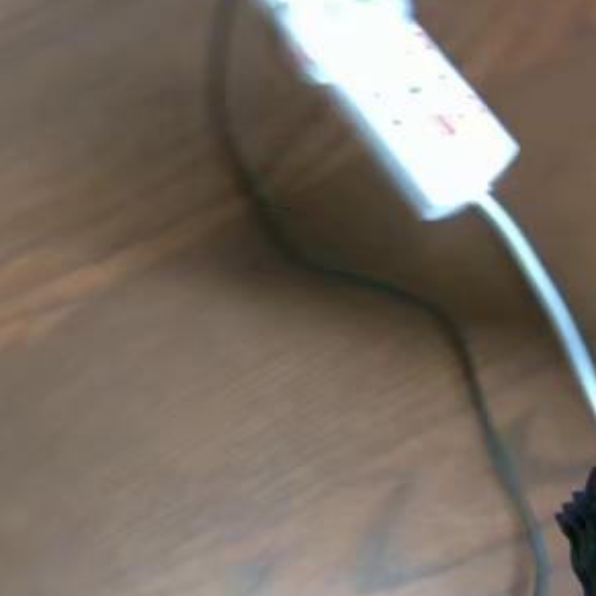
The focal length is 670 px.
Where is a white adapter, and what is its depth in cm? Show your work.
Location: (363, 52)
Endpoints: (338, 102), (429, 38)
Span in pixels = sqrt((429 - 338)^2 + (102 - 38)^2) = 111 px
Real span: about 6.9 cm
Distance from the camera = focal length * real span / span in pixels = 670 * 6.9 / 111 = 41.6 cm
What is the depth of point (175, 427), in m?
0.38
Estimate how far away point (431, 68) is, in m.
0.40
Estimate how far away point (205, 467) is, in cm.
37.5
